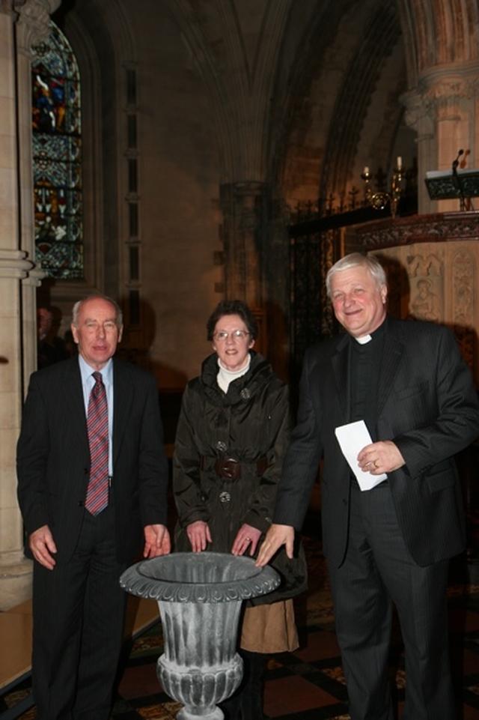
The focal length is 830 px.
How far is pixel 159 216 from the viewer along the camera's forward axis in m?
12.0

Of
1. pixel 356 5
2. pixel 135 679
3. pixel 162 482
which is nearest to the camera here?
pixel 162 482

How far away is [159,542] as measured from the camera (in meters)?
3.15

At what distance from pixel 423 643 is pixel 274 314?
9.93 metres

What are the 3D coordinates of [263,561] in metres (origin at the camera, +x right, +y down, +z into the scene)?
(0.08, 0.64, 2.65)

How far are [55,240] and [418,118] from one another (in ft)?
19.7

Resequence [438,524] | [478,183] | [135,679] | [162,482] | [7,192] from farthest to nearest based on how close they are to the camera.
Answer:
[478,183] > [7,192] > [135,679] > [162,482] > [438,524]

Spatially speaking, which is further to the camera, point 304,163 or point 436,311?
point 304,163

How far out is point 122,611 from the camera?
10.3 feet

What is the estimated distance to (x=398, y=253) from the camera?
6.31 metres

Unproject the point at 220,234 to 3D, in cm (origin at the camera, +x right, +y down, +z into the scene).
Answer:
(-29, -189, 1256)

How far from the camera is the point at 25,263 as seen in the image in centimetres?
509

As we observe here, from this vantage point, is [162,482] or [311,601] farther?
[311,601]

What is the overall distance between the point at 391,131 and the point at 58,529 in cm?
1154

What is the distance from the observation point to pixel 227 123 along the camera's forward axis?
12.2 metres

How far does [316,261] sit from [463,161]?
4.31 m

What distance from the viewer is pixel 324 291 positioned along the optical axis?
1169 cm

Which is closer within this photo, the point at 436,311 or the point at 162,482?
the point at 162,482

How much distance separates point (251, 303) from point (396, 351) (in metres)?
9.58

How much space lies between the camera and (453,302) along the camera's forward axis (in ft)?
21.4

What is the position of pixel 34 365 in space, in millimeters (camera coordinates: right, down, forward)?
(-1330, 39, 5402)

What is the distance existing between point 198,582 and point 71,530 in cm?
63

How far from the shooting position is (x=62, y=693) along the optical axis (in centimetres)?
299
